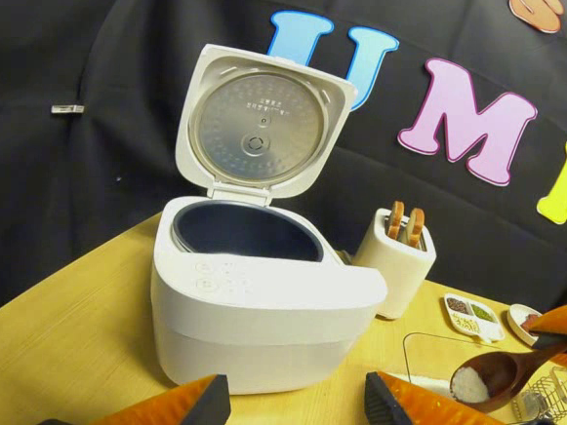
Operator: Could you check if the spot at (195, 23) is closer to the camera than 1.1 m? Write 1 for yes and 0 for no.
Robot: 1
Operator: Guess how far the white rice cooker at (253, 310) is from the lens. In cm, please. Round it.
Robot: 23 cm
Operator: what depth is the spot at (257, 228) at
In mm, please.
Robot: 488 mm
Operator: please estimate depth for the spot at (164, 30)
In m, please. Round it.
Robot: 0.70 m
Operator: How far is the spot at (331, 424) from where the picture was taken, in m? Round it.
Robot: 0.28 m
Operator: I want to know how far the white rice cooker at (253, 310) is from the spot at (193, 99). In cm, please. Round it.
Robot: 33 cm
